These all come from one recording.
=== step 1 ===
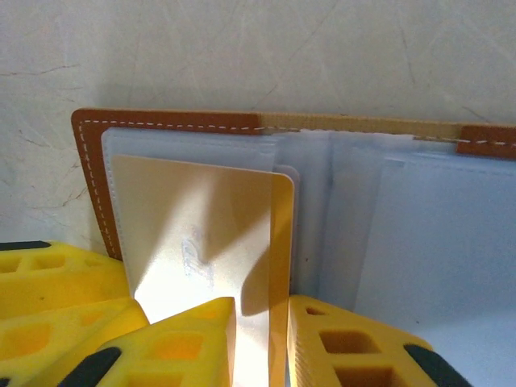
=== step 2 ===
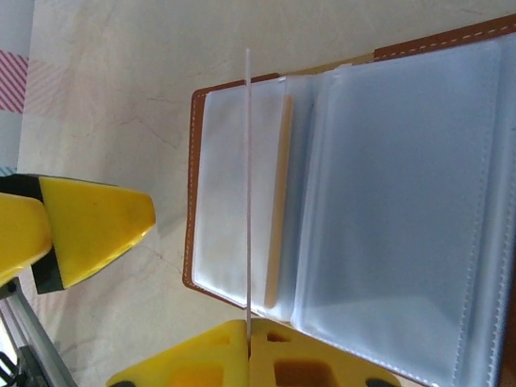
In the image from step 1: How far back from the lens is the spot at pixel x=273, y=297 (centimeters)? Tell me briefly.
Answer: About 8.7cm from the camera.
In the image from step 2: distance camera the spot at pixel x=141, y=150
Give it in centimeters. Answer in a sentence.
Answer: That's 25.1cm.
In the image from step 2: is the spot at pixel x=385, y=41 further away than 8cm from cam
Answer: yes
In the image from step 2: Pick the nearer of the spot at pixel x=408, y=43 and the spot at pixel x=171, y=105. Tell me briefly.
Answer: The spot at pixel x=408, y=43, it seems.
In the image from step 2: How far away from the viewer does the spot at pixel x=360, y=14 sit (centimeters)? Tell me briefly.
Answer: Approximately 13.9cm.
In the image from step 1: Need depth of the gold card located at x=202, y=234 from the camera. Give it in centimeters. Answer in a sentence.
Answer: The gold card located at x=202, y=234 sits about 8.7cm away.
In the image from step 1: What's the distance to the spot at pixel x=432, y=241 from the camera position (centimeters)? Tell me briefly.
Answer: Approximately 7.4cm.
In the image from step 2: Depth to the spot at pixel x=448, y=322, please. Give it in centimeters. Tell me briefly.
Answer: Roughly 10.1cm.
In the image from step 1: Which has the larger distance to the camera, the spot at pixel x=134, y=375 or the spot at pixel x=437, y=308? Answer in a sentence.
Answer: The spot at pixel x=437, y=308, it's more distant.
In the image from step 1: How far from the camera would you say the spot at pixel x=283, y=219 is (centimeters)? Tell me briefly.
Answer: Roughly 7.6cm.
